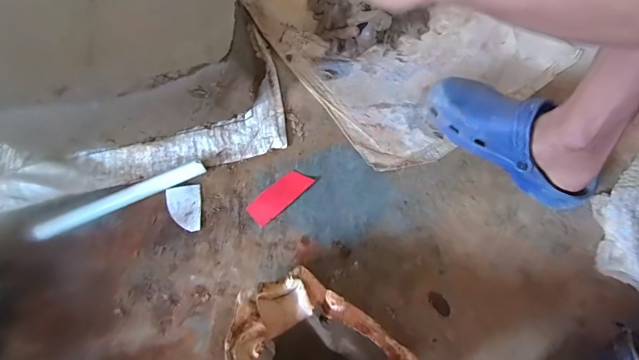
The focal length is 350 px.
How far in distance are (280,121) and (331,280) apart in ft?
0.93

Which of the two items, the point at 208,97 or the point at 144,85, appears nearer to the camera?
the point at 144,85

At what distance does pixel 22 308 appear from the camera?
0.49 meters

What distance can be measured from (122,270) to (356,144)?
1.334 feet

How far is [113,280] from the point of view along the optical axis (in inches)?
19.62

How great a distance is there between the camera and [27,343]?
1.531 feet

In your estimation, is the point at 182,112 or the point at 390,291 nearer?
the point at 390,291

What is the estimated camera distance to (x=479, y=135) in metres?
0.51

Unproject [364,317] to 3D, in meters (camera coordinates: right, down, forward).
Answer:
(0.053, 0.160, 0.403)

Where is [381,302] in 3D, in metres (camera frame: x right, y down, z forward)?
(0.085, 0.167, 0.473)

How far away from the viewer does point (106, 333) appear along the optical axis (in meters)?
0.46

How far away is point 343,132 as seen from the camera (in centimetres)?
59.4

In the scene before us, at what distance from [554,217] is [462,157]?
0.16m

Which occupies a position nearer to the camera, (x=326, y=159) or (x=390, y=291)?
(x=390, y=291)

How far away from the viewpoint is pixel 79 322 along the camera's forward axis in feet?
1.55

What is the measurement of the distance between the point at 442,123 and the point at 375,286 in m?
0.26

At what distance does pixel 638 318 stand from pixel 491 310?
18.3cm

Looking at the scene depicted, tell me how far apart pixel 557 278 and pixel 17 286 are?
0.76 metres

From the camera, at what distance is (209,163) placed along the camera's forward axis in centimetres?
58.0

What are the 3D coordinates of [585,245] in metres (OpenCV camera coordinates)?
(0.381, 0.093, 0.495)

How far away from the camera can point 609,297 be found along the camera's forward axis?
1.514 ft
